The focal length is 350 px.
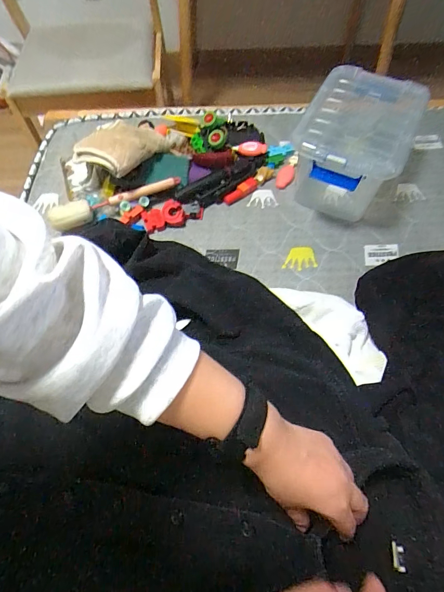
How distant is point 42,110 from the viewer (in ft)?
3.768

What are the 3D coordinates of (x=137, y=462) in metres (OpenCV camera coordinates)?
(-0.131, 0.257, 0.548)

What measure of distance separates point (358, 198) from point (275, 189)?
17.4cm

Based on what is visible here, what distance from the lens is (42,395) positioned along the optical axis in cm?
22.5

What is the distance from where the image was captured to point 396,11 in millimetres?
1246

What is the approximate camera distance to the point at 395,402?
1.530 ft

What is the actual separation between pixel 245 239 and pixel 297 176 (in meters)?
0.199

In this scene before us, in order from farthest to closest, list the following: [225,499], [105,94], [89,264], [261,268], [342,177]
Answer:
[105,94]
[261,268]
[342,177]
[225,499]
[89,264]

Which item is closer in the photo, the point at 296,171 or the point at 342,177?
the point at 342,177

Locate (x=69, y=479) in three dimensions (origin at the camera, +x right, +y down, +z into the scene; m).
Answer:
(-0.226, 0.271, 0.525)

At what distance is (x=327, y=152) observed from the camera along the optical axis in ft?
1.985

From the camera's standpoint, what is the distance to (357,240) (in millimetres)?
702

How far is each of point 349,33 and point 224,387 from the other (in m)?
1.598

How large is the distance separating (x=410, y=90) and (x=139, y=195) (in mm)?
556

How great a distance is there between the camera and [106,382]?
24.8 cm

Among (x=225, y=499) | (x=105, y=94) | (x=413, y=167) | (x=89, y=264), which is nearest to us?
(x=89, y=264)

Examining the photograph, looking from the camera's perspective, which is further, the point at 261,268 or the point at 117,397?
the point at 261,268

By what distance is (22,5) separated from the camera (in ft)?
4.317

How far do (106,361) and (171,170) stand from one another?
623 millimetres

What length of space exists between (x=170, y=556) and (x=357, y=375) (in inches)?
14.16

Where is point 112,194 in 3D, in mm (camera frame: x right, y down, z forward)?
(-231, -213, 744)

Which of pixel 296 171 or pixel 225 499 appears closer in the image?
pixel 225 499

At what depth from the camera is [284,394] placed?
0.453 meters
